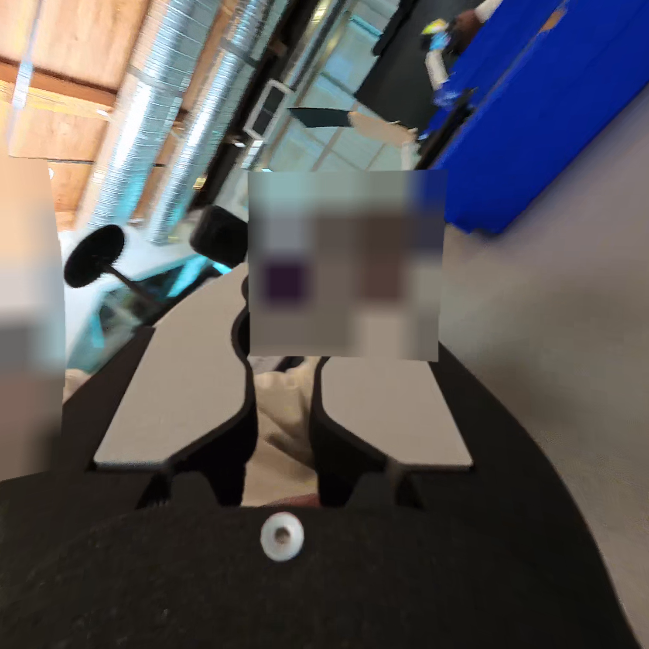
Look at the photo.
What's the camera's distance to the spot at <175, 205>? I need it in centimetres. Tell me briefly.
The spot at <175, 205> sits 370.1 cm from the camera.

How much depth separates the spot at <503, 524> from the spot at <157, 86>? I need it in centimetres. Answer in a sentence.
The camera's distance to the spot at <157, 86> is greater than its distance to the spot at <503, 524> by 235.8 cm.

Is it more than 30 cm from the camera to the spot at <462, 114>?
yes

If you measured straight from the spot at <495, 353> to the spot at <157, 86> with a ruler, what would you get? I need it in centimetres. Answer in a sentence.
The distance separating the spot at <495, 353> and the spot at <157, 86> is roughly 319.6 cm.

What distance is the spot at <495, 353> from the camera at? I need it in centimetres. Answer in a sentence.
The photo places the spot at <495, 353> at a depth of 26.2 cm.

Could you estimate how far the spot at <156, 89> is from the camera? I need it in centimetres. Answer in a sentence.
The distance between the lens and the spot at <156, 89> is 242.9 cm.

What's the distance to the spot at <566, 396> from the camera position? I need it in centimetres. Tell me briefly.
The scene depth at the spot at <566, 396> is 18.4 cm.

